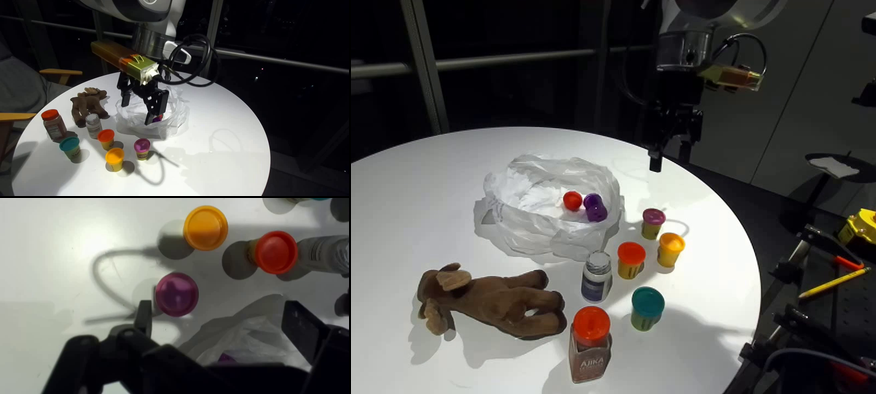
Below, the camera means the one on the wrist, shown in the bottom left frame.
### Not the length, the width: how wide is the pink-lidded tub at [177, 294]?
around 5.2 cm

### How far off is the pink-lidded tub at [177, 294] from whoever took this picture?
around 28.4 cm

